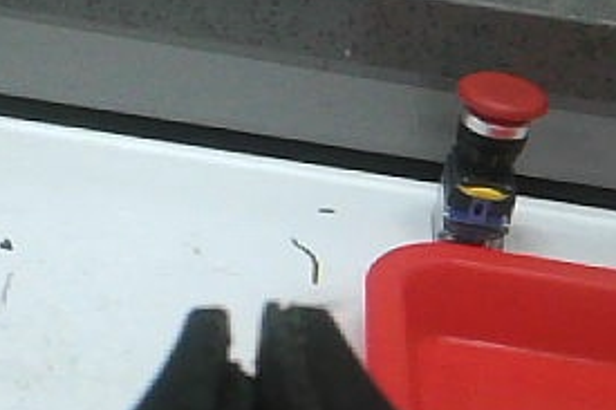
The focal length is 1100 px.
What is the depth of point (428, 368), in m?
0.411
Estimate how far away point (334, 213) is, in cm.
50.9
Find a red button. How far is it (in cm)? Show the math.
Location: (498, 97)
Endpoints: (460, 98), (547, 98)
Apparent span = 547 - 460 = 87 px
True span ≈ 3.7 cm
Distance = focal length · true span / apparent span = 1100 · 3.7 / 87 = 46.8 cm
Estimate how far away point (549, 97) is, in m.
0.529
